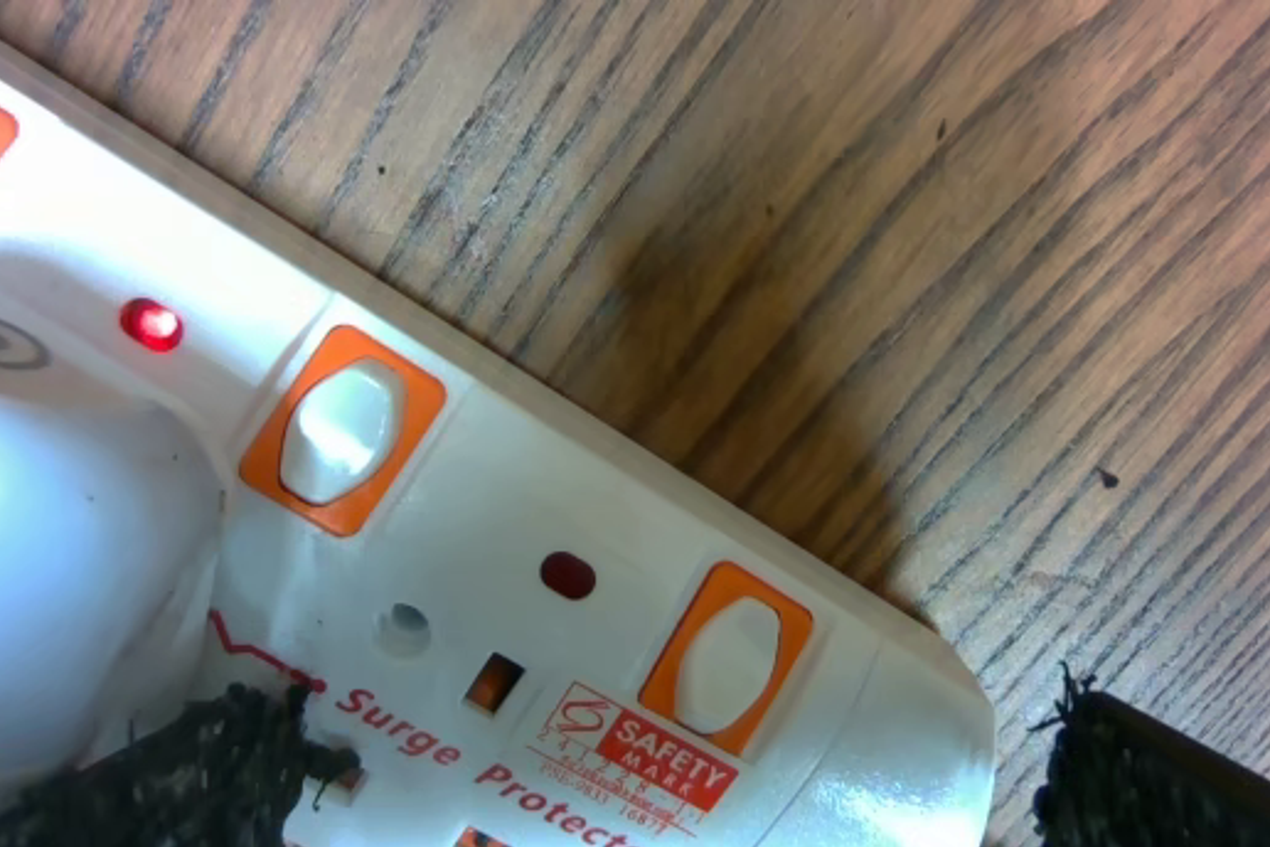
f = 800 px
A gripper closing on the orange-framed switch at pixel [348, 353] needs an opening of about 0.016 m.
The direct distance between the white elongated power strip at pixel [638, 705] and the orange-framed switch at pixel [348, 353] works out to 0.056 m.
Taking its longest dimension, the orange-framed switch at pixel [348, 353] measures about 0.022 m.
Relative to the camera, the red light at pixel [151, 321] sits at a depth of 0.090 m.
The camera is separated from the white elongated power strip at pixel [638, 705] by 0.101 m.
